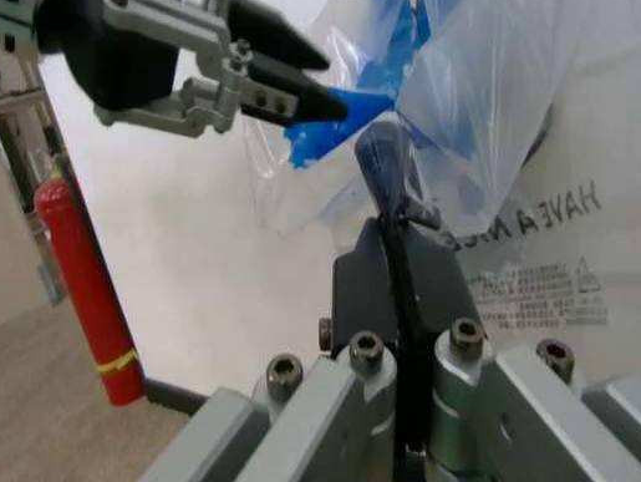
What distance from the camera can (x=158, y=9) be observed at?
164 millimetres

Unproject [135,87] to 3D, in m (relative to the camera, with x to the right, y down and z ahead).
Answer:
(-0.077, -0.048, 0.172)

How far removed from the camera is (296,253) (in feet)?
2.150

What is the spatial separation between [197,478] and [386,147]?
0.104m

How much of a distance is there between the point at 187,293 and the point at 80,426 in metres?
0.503

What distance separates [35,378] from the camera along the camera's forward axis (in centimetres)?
137.3

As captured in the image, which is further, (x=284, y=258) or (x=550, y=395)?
(x=284, y=258)

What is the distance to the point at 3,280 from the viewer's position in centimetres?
187.2

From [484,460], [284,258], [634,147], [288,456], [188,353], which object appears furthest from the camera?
[188,353]

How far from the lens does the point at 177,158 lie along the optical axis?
2.398ft

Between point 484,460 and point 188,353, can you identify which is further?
point 188,353

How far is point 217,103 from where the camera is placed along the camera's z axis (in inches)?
7.75

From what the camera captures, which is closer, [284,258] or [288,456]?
[288,456]

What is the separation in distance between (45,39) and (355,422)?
0.170 metres

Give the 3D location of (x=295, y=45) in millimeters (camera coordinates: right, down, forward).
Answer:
(-15, -89, 245)

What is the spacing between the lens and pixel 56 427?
1104 millimetres

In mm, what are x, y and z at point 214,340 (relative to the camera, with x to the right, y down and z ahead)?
(-222, 157, 865)

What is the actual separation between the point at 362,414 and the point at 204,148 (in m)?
0.652

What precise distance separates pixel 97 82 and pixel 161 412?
1.009 metres

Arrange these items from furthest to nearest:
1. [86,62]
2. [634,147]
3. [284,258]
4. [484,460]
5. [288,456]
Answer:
[284,258] > [634,147] > [86,62] > [484,460] > [288,456]

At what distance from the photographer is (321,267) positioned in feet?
2.094

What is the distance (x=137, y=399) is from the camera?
1126mm

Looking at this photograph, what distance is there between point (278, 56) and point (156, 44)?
3.57 inches
